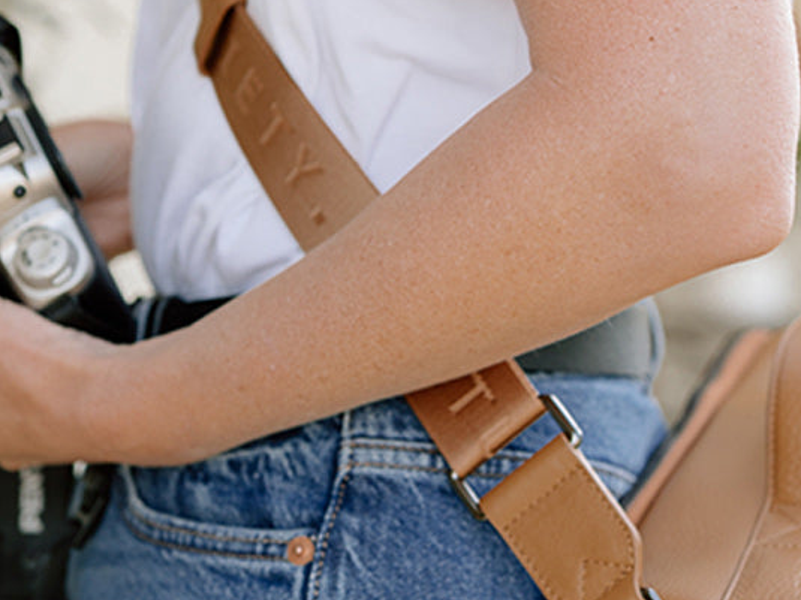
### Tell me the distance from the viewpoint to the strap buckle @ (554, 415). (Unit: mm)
approximately 919 millimetres

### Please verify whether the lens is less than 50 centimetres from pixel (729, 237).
no

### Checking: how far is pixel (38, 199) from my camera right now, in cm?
approximately 100.1 centimetres

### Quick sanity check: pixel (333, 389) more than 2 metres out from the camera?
no

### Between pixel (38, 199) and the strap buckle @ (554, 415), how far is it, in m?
approximately 0.221 metres

